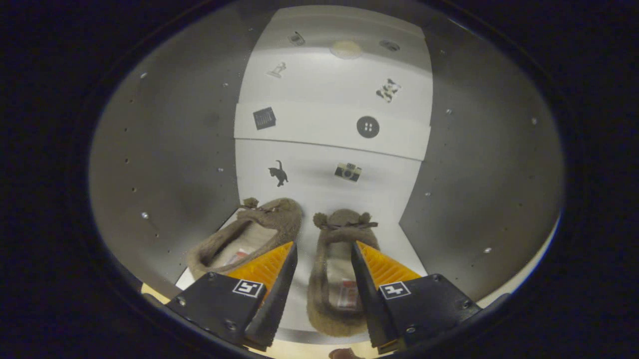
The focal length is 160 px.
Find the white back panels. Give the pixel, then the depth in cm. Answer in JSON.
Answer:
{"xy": [325, 149], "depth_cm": 26.1}

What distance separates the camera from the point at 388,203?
0.978 ft

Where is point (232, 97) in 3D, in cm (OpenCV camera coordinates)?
(-15.3, -16.9, 20.3)

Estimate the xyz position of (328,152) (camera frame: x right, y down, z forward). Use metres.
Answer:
(0.007, -0.064, 0.263)

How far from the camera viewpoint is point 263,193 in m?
0.301

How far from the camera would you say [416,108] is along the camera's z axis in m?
0.223

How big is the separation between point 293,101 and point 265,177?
16.1 cm

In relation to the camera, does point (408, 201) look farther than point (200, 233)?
Yes

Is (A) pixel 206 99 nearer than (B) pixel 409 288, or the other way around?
(B) pixel 409 288

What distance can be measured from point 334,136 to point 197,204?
0.782ft

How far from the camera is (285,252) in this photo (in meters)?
0.128

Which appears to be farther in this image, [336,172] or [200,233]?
[336,172]

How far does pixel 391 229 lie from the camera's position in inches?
12.03

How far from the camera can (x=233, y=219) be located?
10.70 inches

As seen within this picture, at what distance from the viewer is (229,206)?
0.892 feet

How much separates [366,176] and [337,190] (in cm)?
5.9

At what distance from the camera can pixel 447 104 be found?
172 millimetres

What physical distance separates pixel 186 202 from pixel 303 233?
20.7 centimetres
